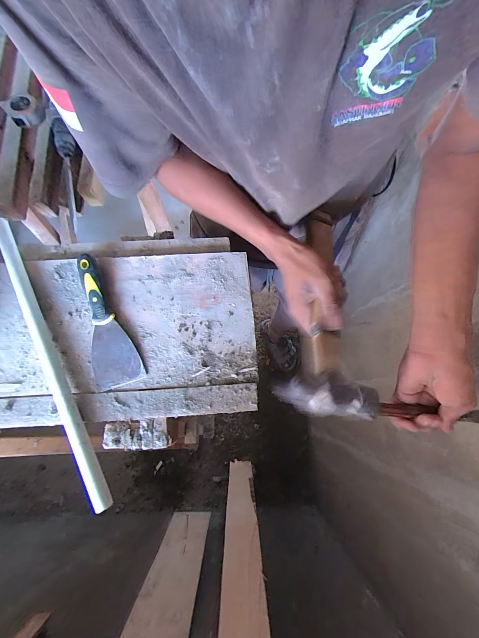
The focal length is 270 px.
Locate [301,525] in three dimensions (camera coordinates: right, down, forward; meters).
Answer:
(0.240, 0.805, 1.033)

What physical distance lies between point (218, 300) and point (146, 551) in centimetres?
115.5

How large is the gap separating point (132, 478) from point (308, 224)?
1.269m

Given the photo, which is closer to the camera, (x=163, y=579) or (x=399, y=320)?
(x=399, y=320)

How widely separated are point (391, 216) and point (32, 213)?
1100 mm

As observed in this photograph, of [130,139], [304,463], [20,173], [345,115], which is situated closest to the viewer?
[345,115]

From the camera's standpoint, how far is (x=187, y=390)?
1.226ft

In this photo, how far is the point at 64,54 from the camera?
21.6 cm

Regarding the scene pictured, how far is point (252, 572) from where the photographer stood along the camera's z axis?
24.69 inches

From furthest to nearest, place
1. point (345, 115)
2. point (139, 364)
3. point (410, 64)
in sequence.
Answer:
1. point (139, 364)
2. point (345, 115)
3. point (410, 64)

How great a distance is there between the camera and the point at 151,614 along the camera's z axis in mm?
608

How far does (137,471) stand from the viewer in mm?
1180

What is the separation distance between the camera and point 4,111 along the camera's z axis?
654 mm

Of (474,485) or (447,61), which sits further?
(474,485)

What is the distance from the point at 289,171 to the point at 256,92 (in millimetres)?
80

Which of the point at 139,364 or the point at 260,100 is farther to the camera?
the point at 139,364

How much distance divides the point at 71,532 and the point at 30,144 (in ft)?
4.111

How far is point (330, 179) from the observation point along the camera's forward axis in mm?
301

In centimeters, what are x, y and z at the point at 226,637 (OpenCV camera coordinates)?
(-2.5, 59.9, 49.9)

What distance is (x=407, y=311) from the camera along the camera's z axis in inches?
22.69

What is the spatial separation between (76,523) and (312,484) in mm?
938

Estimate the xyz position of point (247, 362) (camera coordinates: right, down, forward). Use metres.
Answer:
(0.012, 0.064, 0.385)

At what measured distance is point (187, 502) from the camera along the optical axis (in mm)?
1180
